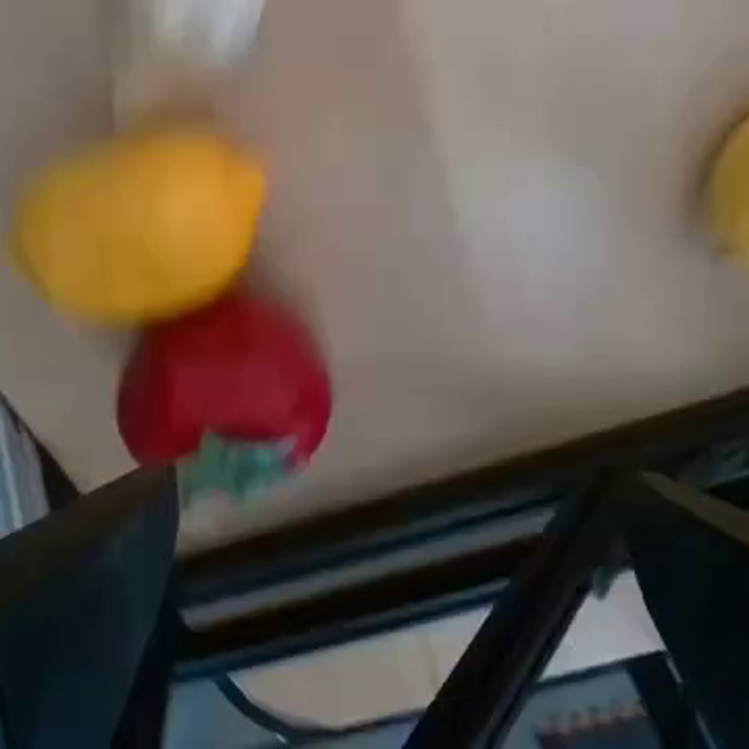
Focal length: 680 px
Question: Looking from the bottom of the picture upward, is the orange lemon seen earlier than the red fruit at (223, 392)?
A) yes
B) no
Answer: B) no

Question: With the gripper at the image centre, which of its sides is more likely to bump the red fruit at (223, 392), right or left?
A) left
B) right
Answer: A) left

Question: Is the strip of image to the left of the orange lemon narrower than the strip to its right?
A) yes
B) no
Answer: A) yes

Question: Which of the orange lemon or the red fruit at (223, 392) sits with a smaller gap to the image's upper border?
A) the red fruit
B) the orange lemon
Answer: B) the orange lemon

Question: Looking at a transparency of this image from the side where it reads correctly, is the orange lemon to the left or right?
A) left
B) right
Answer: A) left

